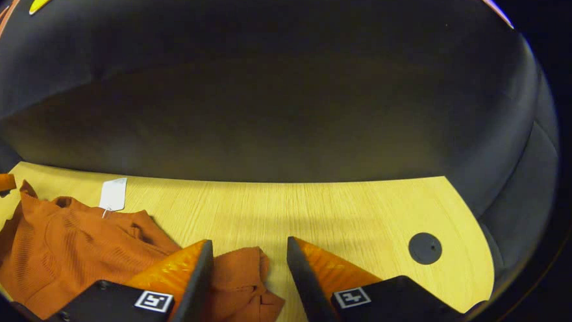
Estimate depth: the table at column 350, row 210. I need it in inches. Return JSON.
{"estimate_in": 11}
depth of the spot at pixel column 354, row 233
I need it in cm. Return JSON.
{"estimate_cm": 25}
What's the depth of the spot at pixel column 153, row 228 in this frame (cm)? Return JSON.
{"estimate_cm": 21}
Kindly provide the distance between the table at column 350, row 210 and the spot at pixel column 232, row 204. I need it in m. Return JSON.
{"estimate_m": 0.16}
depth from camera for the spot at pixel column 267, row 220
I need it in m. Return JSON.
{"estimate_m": 0.25}
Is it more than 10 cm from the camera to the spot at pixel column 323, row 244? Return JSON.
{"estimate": true}
